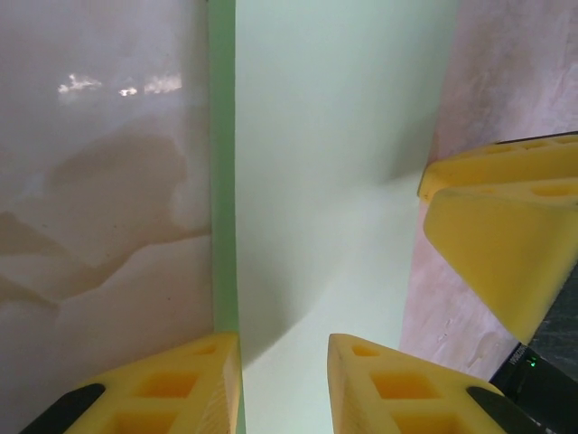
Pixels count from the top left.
Could you estimate how far pixel 354,146 is from the camera? Answer: 109 mm
Okay, pixel 438,310 versus pixel 88,203: which one's closer to the camera? Answer: Pixel 88,203
Give me the range from the camera to pixel 424,139. Answer: 133 mm
Which is at a greater distance from the camera, pixel 284,240 or pixel 471,56? Answer: Pixel 471,56
Range to pixel 339,107? Answer: 100 mm
